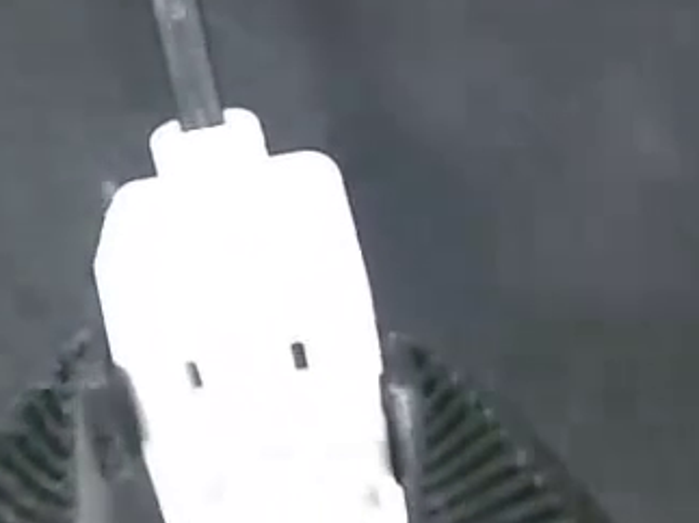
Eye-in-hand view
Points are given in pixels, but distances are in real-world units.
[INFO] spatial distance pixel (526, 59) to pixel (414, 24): 17 millimeters
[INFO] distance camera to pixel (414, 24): 138 millimeters
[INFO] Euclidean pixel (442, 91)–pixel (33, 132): 59 millimeters
